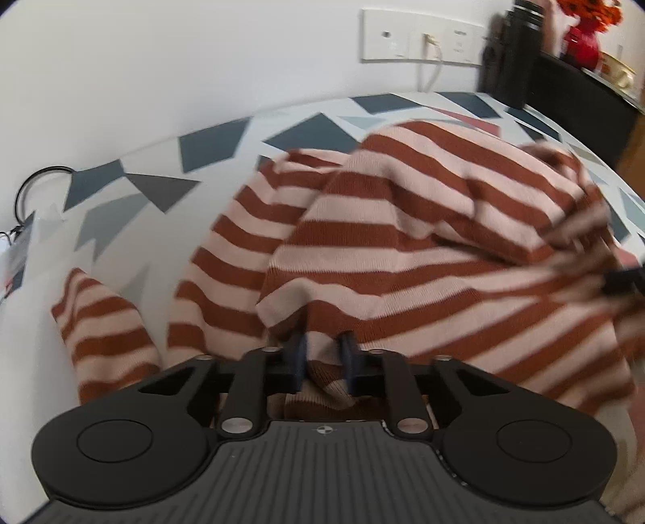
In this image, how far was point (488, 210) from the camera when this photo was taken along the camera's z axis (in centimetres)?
16.4

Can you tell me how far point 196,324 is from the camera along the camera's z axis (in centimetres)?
16.0

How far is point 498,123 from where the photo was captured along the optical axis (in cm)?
39.1

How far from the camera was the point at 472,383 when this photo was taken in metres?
0.08

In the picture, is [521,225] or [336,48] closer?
[521,225]

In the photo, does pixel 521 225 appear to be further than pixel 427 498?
Yes

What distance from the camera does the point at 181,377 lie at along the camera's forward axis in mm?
81

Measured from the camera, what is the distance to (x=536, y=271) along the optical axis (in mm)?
169

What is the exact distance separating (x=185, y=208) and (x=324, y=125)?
0.20 meters

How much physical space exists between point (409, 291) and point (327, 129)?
0.871ft

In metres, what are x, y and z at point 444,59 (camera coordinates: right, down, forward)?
(0.219, -0.378, 0.419)

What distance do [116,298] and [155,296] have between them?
0.105 feet

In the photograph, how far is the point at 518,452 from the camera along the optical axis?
44 millimetres

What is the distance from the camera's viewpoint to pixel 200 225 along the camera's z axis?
245 millimetres

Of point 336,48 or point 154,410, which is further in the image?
point 336,48

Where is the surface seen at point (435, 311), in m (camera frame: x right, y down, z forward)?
(0.061, 0.025, 0.154)

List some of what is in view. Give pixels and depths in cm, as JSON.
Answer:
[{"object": "dark bottle", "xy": [508, 53], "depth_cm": 38.4}, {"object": "sleeve", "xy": [97, 319], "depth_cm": 16.4}, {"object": "white wall", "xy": [161, 61], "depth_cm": 27.2}]

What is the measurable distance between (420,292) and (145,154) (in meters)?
0.38
